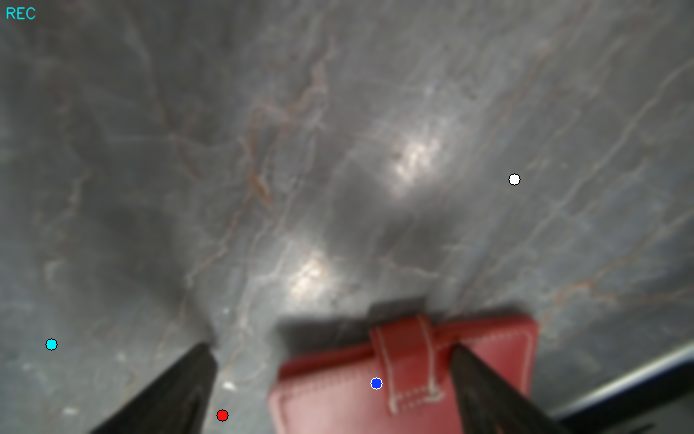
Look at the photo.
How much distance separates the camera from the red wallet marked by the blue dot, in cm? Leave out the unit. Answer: 9.6
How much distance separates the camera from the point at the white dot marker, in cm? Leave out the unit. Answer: 7.5
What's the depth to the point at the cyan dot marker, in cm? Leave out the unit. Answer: 9.7
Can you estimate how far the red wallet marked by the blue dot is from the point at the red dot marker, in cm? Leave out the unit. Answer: 8.9
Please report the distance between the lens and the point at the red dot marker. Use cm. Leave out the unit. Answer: 12.8
